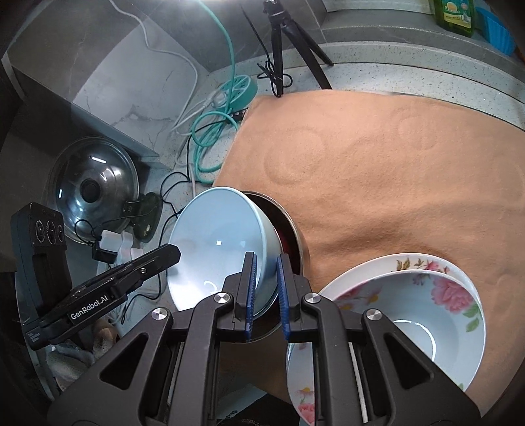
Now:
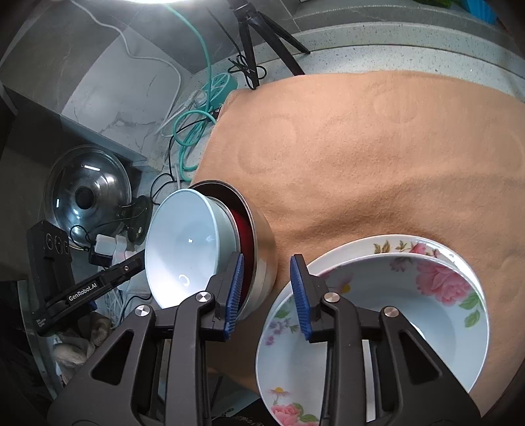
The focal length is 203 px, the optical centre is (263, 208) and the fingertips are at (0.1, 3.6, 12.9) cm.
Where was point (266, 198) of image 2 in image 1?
[295, 210]
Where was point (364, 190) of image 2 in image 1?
[388, 210]
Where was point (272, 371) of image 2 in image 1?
[303, 372]
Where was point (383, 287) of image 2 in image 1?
[404, 298]
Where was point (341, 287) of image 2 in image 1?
[371, 297]
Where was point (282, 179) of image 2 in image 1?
[311, 193]
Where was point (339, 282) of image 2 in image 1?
[370, 293]
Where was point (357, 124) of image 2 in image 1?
[383, 147]
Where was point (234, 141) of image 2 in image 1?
[259, 148]
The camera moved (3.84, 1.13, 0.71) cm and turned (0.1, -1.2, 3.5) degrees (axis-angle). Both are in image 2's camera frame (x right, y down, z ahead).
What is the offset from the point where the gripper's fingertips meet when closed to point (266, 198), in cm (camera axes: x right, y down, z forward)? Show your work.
In image 1: (295, 210)
Lens distortion: small
Without the rotation = (295, 210) rotated by (-0.1, 1.2, -3.5) degrees = (299, 208)
Shift in x = 299 - 266 = 33 px
Pixels from centre = 299 - 263 = 36 px
Depth = (focal length * move right - pixels from centre * move ahead) / shift = (203 * 3.84 - 36 * 0.71) / 33 = (779.52 - 25.56) / 33 = 753.96 / 33 = 22.8 cm
Right of the camera = (x - centre x) * depth / focal length = (266 - 263) * 22.8 / 203 = 0.3 cm
Down from the camera = (y - centre y) * depth / focal length = (198 - 208) * 22.8 / 203 = -1.1 cm
Offset = (right, down, depth) - fingertips = (0.3, -1.1, 22.8) - (0.1, 3.6, 12.9) = (0.2, -4.7, 9.9) cm
Would closing now pinch that exact spot? no
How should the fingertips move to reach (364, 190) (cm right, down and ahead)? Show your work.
In image 1: (388, 210)
Lens distortion: too large to triangulate
Depth: about 16.8 cm
Right of the camera: about 9.2 cm
Down from the camera: about -1.7 cm
Offset = (right, down, depth) - fingertips = (9.2, -1.7, 16.8) - (0.1, 3.6, 12.9) = (9.1, -5.3, 3.9) cm
Would closing now pinch that exact spot? no
